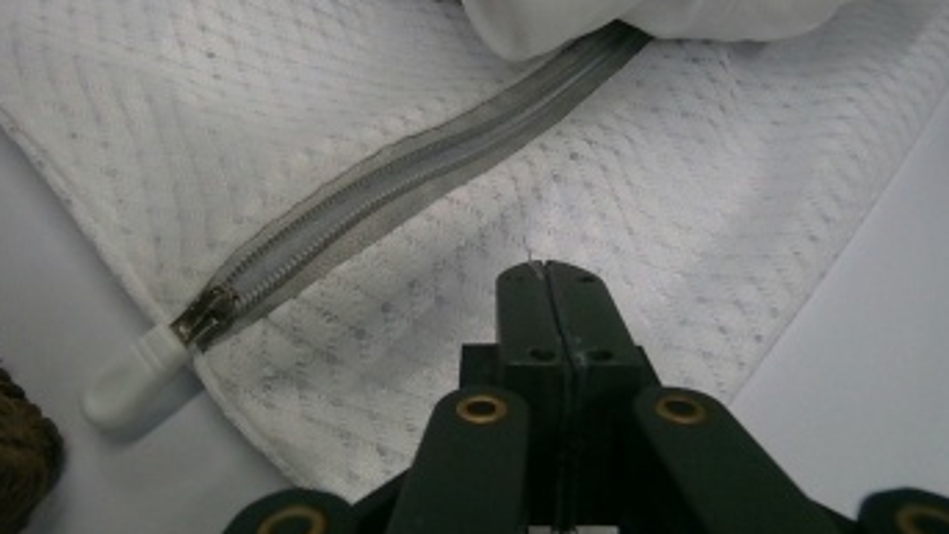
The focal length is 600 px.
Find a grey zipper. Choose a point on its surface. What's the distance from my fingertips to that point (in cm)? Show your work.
Where the fingertips would meet: at (533, 319), depth ≈ 11.4 cm
Grey zipper: at (408, 183), depth ≈ 12.7 cm
Ahead = object depth − fingertip depth = 12.7 − 11.4 = 1.3 cm
Right of the fingertips ≈ -2.5 cm
Down from the fingertips ≈ -2.8 cm
Total distance = √(ahead² + right² + down²) = √(1.3² + (-2.5)² + (-2.8)²) = 4.0 cm
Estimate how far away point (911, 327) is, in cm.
12.8
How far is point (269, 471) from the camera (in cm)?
9.2
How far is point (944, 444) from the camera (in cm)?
11.6
